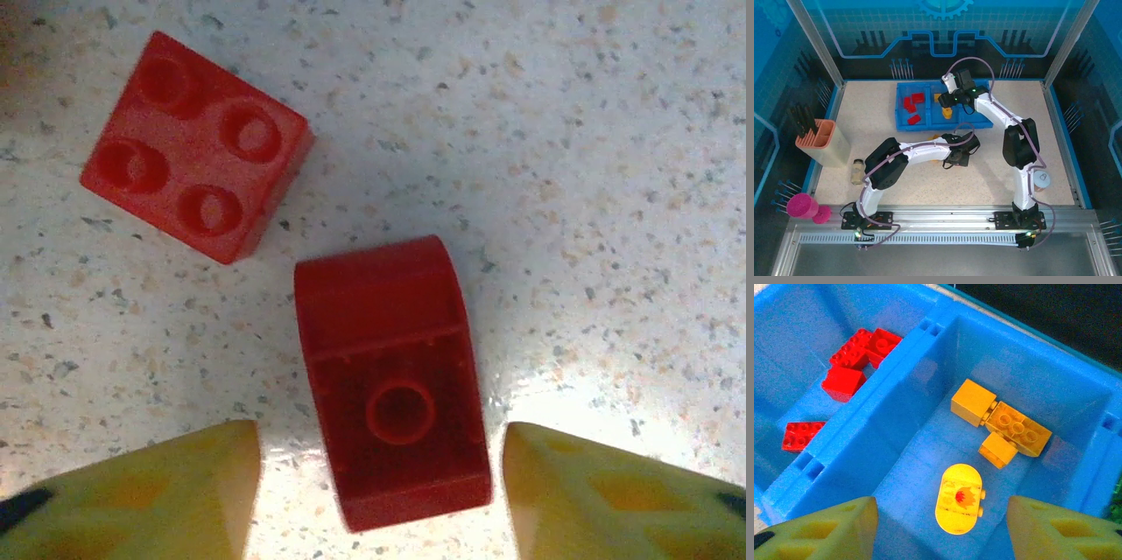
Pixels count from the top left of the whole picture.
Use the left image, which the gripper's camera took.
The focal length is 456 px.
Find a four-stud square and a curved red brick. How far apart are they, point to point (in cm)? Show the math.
Four-stud square: at (196, 146), depth ≈ 8.3 cm
Curved red brick: at (390, 385), depth ≈ 8.9 cm
Gap across the image ≈ 5.8 cm
Depth gap = 8.9 - 8.3 = 0.6 cm
Straight-line distance = √(gap across the image² + depth gap²) = √(5.8² + 0.6²) = 5.8 cm
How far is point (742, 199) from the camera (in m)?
0.108
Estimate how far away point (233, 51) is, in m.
0.098
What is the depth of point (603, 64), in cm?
10.2
